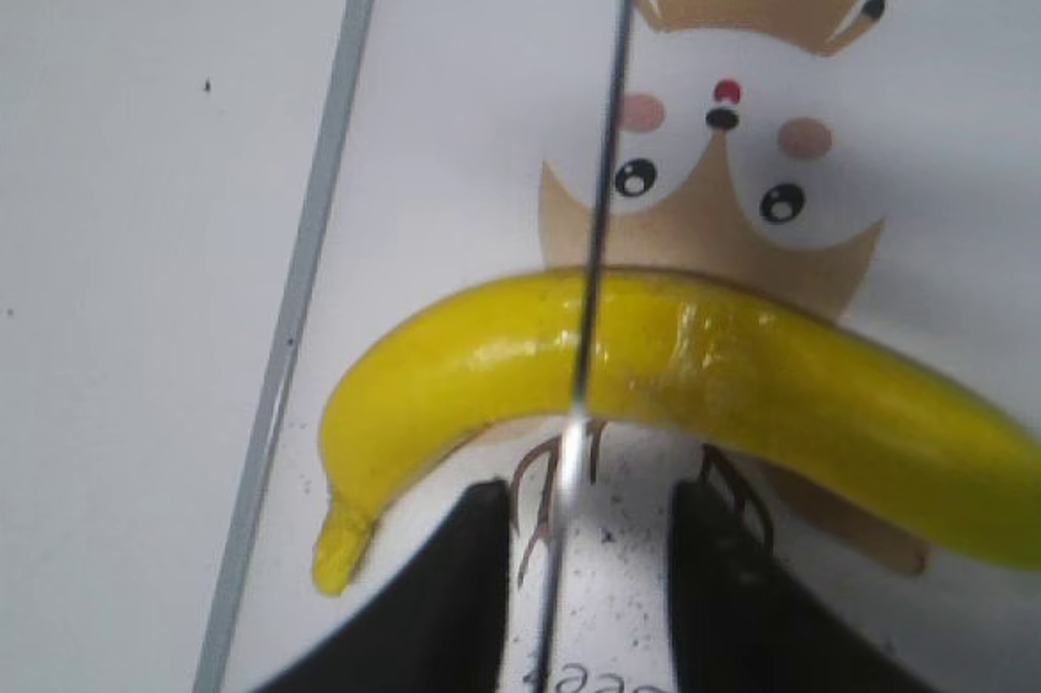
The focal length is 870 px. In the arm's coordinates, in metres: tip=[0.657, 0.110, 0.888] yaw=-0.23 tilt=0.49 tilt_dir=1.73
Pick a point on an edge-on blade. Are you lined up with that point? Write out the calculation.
Edge-on blade: pixel (614, 132)
Going straight down, the gripper lands at: (661, 483)
Gap right in the picture ~ -0.012 m
Gap up in the picture ~ 0.091 m
Picture right, in the arm's axes = (cos(yaw), sin(yaw)) = (cos(-0.23), sin(-0.23)) = (0.974, -0.228)
Picture up, in the arm's axes = (-sin(yaw), cos(yaw)) = (0.228, 0.974)
Move = gap right * picture right + gap up * picture up = -0.012 * (0.974, -0.228) + 0.091 * (0.228, 0.974) = (0.009, 0.091) m
New position = tip + move = (0.657, 0.110) + (0.009, 0.091) = (0.666, 0.201) m
Length of the move = sqrt(0.009**2 + 0.091**2) = 0.091 m
Lined up (within 0.02 m)? 0.091 >= 0.02, so no
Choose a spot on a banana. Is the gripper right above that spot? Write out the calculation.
Banana: pixel (710, 381)
Going straight down, the gripper lands at: (661, 483)
Gap right in the picture ~ 0.014 m
Gap up in the picture ~ 0.025 m
Picture right, in the arm's axes = (cos(yaw), sin(yaw)) = (cos(-0.23), sin(-0.23)) = (0.974, -0.228)
Picture up, in the arm's axes = (-sin(yaw), cos(yaw)) = (0.228, 0.974)
Move = gap right * picture right + gap up * picture up = 0.014 * (0.974, -0.228) + 0.025 * (0.228, 0.974) = (0.019, 0.021) m
New position = tip + move = (0.657, 0.110) + (0.019, 0.021) = (0.676, 0.131) m
Length of the move = sqrt(0.019**2 + 0.021**2) = 0.028 m
Lined up (within 0.02 m)? 0.028 >= 0.02, so no
